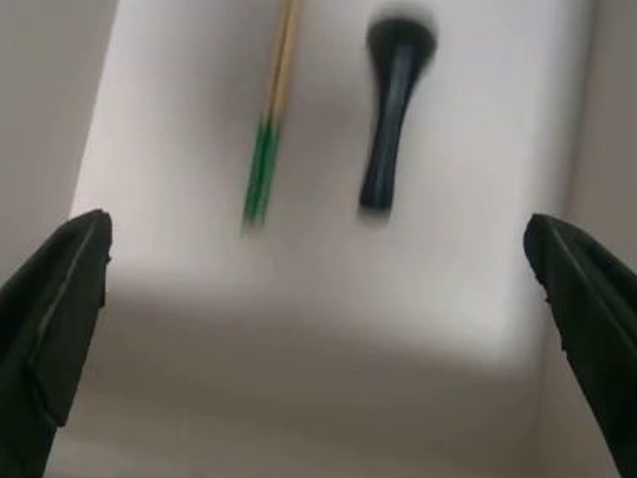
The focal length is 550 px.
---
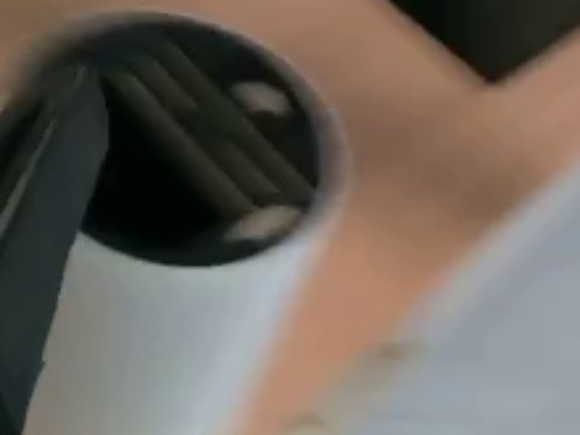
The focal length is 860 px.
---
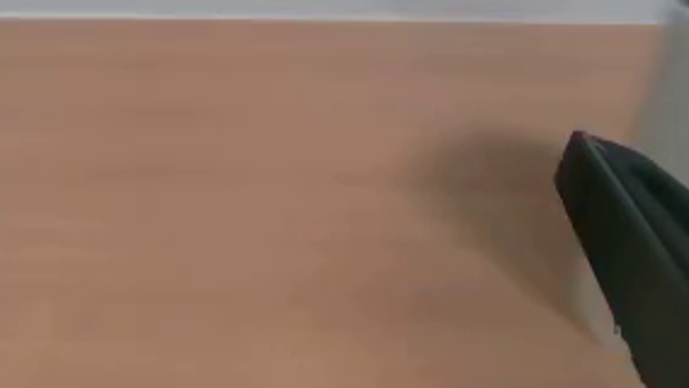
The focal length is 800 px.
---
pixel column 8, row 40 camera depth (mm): 801
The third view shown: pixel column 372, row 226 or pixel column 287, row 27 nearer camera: pixel column 372, row 226
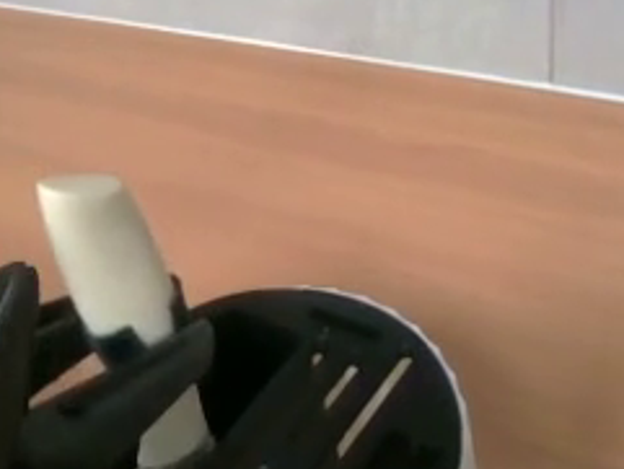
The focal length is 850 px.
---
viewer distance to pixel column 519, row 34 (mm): 731
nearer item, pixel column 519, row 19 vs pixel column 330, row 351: pixel column 330, row 351
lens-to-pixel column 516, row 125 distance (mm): 730
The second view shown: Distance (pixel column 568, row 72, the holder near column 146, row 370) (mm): 616
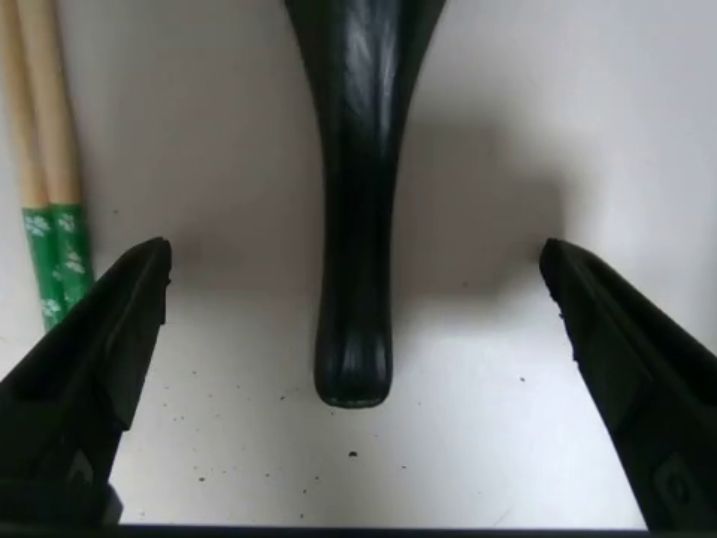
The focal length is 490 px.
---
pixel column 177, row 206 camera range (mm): 133
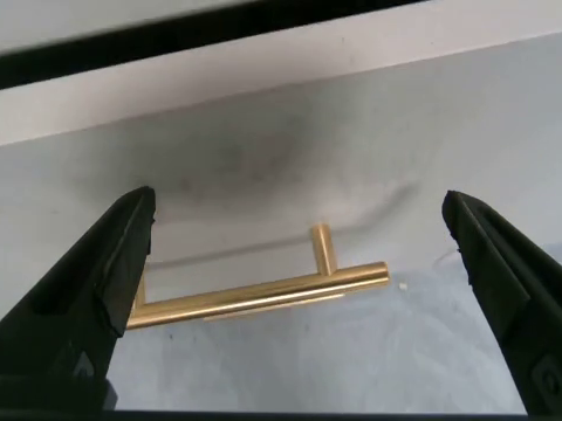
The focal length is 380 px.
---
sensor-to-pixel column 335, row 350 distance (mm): 611
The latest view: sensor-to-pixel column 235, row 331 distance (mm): 639
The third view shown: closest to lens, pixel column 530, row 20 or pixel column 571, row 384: pixel column 571, row 384
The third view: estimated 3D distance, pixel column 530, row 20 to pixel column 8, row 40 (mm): 601
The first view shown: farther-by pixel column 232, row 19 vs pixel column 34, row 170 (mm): 77
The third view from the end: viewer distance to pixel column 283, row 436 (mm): 284
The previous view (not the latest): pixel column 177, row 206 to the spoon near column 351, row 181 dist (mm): 50
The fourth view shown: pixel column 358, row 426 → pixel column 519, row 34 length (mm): 530
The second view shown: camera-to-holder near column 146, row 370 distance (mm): 389
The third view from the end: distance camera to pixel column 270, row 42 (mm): 894
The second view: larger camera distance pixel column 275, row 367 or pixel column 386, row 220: pixel column 386, row 220
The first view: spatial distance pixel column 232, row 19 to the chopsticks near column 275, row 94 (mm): 65
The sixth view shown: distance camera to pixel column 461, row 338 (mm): 594
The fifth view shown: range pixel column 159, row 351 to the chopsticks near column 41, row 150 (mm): 65
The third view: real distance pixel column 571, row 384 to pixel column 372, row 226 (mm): 176
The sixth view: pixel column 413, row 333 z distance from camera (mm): 604
